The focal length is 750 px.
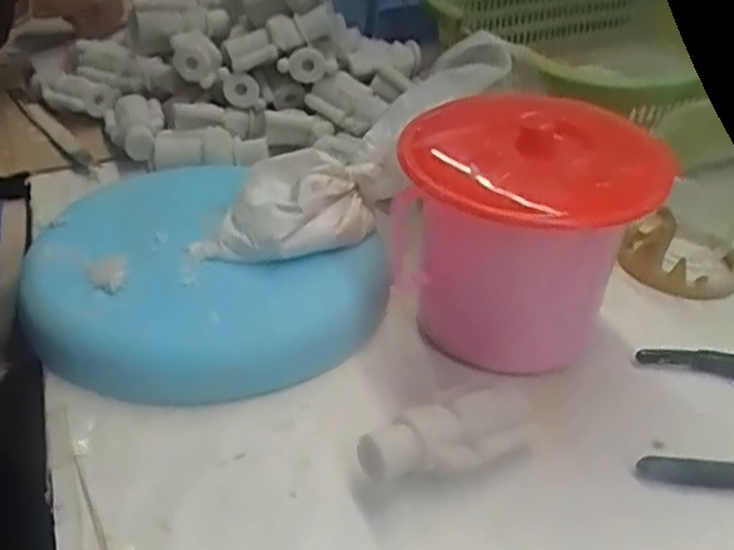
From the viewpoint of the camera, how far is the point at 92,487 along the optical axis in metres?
0.29

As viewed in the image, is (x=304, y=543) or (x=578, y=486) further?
(x=578, y=486)

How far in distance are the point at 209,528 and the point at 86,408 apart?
0.08 metres

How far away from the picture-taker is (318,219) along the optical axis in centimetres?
37.7

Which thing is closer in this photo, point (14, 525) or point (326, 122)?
point (326, 122)

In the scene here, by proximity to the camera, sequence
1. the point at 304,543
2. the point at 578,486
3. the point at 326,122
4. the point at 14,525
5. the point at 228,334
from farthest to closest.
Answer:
the point at 14,525, the point at 326,122, the point at 228,334, the point at 578,486, the point at 304,543

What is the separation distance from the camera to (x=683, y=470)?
0.31m

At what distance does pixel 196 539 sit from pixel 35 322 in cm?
13.6

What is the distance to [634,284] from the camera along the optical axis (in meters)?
0.41

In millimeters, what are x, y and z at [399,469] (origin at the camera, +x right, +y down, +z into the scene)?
(12, 75, 290)

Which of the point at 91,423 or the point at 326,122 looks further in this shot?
the point at 326,122

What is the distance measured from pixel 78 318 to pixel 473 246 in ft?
0.60

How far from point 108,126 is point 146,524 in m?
0.32

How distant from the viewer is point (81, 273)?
0.35 m

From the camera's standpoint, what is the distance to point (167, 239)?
389 millimetres

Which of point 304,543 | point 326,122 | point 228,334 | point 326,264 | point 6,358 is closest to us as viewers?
point 304,543

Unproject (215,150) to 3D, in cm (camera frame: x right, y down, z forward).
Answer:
(-10.0, -8.3, 49.4)

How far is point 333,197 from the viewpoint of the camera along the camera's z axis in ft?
1.27

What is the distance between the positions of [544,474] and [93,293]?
21.7 centimetres

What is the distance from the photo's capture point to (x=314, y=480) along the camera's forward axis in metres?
0.30

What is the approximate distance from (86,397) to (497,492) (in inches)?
7.08

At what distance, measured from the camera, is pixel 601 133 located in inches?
12.32

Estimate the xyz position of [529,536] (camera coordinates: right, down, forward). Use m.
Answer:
(0.062, 0.100, 0.285)
